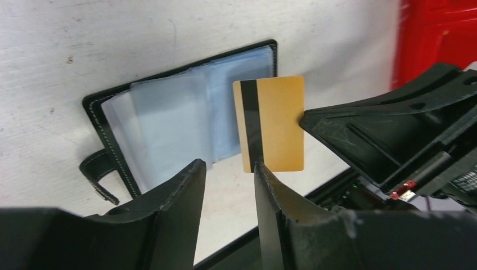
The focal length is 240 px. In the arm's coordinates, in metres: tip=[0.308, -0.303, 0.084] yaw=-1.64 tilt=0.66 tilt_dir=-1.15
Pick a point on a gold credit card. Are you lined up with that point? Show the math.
Gold credit card: at (269, 98)
Going straight down, the gripper lands at: (184, 120)
Gap right in the picture ~ 0.058 m
Gap up in the picture ~ 0.017 m
Picture right, in the arm's axes = (cos(yaw), sin(yaw)) = (cos(-1.64), sin(-1.64)) = (-0.069, -0.998)
Picture up, in the arm's axes = (-sin(yaw), cos(yaw)) = (0.998, -0.069)
Move = gap right * picture right + gap up * picture up = 0.058 * (-0.069, -0.998) + 0.017 * (0.998, -0.069) = (0.013, -0.059) m
Goal = tip + move = (0.308, -0.303) + (0.013, -0.059) = (0.321, -0.362) m
Distance to move = sqrt(0.013**2 + (-0.059)**2) = 0.060 m
Lined up (within 0.02 m)? 0.060 >= 0.02, so no
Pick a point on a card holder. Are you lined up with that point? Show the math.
Card holder: at (106, 160)
Going straight down, the gripper lands at: (184, 120)
Gap right in the picture ~ -0.062 m
Gap up in the picture ~ -0.016 m
Picture right, in the arm's axes = (cos(yaw), sin(yaw)) = (cos(-1.64), sin(-1.64)) = (-0.069, -0.998)
Picture up, in the arm's axes = (-sin(yaw), cos(yaw)) = (0.998, -0.069)
Move = gap right * picture right + gap up * picture up = -0.062 * (-0.069, -0.998) + (-0.016) * (0.998, -0.069) = (-0.012, 0.063) m
Goal = tip + move = (0.308, -0.303) + (-0.012, 0.063) = (0.296, -0.240) m
Distance to move = sqrt((-0.012)**2 + 0.063**2) = 0.064 m
Lined up (within 0.02 m)? 0.064 >= 0.02, so no
